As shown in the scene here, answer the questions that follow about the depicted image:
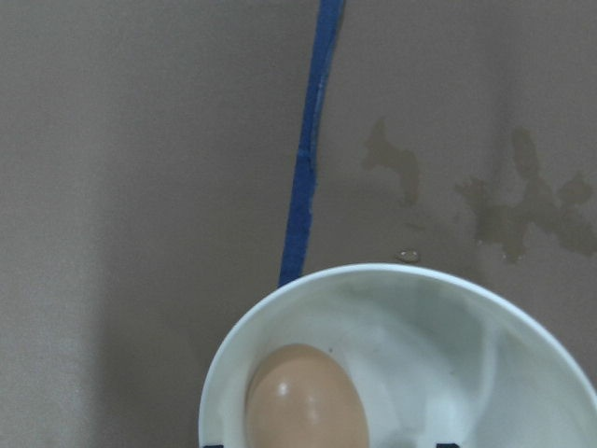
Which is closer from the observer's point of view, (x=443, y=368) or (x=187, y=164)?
(x=443, y=368)

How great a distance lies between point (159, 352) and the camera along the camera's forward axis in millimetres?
205

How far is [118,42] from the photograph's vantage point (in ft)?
0.632

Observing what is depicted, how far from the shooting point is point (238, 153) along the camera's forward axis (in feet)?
0.598

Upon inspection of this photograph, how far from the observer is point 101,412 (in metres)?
0.219

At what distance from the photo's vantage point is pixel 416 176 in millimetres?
163

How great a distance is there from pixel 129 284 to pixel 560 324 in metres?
0.181

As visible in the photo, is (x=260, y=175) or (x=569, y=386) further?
(x=260, y=175)

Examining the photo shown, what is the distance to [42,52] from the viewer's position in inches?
8.06

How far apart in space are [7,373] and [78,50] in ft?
0.572

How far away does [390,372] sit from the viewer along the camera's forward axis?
0.546ft

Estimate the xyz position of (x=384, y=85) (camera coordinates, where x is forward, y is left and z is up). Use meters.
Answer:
(0.163, -0.032, 0.053)

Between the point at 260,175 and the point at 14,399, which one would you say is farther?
the point at 14,399

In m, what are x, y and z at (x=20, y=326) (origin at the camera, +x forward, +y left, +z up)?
(0.228, 0.147, -0.053)

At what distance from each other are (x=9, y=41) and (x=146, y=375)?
6.89 inches

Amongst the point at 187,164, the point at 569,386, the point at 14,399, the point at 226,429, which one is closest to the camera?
the point at 569,386

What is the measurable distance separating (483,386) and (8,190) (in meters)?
0.236

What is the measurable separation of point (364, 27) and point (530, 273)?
0.109 meters

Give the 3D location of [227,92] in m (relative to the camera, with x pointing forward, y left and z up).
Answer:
(0.181, 0.030, 0.056)

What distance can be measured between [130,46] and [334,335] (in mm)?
152

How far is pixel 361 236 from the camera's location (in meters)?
0.171

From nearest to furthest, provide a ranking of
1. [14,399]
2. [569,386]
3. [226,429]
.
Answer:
[569,386] < [226,429] < [14,399]

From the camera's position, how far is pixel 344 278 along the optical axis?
162mm
